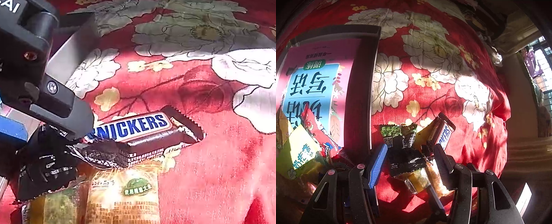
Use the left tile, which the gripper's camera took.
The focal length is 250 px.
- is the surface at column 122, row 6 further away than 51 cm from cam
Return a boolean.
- false
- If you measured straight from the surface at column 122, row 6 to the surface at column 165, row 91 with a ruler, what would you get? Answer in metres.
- 0.266 m
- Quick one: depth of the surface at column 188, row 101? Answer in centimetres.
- 18.2 cm
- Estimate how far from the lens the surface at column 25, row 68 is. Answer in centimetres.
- 8.0 cm
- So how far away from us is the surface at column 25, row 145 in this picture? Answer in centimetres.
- 15.7 cm
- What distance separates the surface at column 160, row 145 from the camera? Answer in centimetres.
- 14.5 cm
